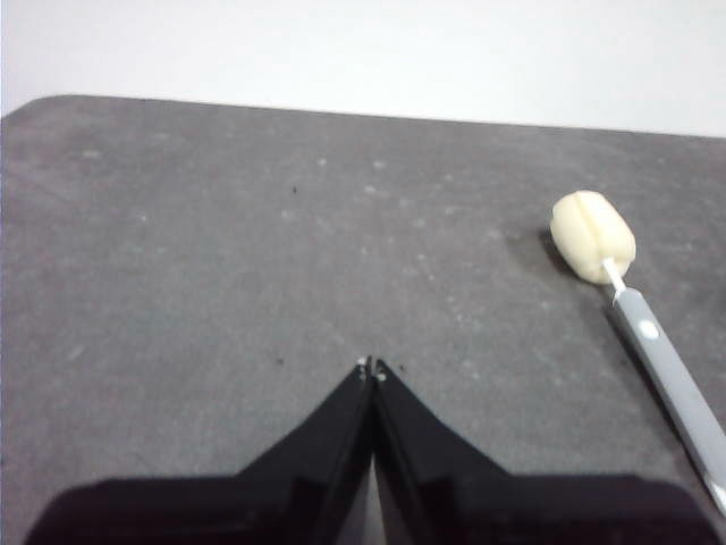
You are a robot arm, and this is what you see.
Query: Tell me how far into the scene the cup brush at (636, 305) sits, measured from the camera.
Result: 34.8 cm
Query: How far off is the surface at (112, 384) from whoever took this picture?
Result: 27.6 cm
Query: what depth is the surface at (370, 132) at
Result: 67.1 cm
